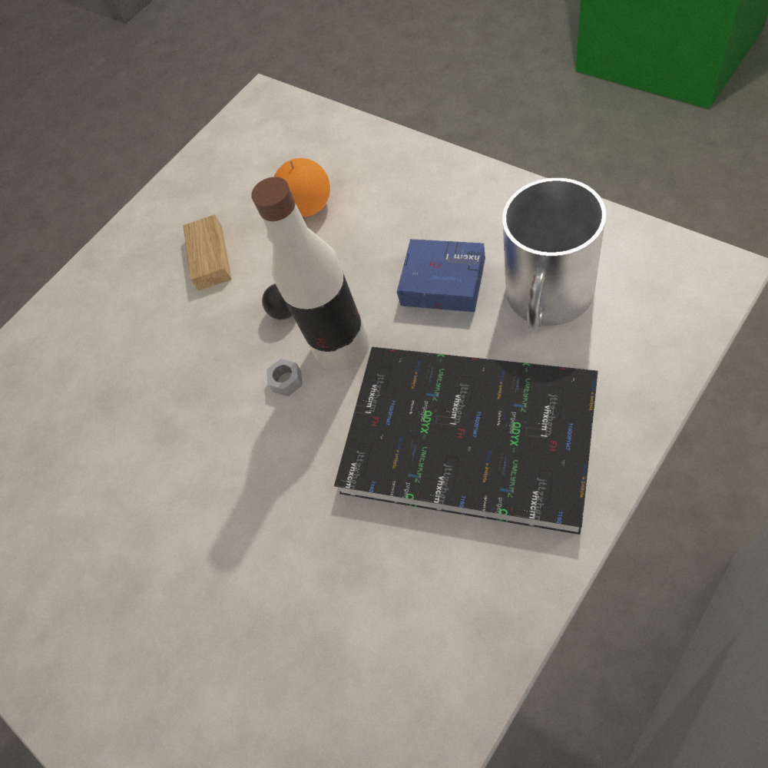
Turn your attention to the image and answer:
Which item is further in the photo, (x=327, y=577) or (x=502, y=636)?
(x=327, y=577)

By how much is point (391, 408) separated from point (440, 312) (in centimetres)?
13.2

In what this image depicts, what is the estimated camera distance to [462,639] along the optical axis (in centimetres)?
56.0

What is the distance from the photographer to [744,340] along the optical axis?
153.9 centimetres

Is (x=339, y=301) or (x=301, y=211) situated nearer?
(x=339, y=301)

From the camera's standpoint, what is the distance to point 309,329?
2.094ft

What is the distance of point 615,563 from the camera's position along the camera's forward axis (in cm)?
136.4

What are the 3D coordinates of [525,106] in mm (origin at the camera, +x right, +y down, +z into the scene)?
(423, -829, 2019)

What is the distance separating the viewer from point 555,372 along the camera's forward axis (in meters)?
0.634

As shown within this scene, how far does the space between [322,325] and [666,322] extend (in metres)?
0.335

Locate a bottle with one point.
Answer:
[311,280]

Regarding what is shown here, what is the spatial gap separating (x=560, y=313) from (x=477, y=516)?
0.711 ft

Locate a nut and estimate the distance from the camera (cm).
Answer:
(281, 370), 71.0 cm

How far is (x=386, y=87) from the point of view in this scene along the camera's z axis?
2.175m

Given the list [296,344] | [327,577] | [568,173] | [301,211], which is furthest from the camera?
[568,173]

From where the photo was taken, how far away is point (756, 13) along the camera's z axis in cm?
181.4

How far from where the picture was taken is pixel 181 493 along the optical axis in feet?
2.204

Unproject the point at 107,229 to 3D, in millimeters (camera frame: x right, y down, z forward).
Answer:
(-356, -200, 872)

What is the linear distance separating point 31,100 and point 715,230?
93.74 inches
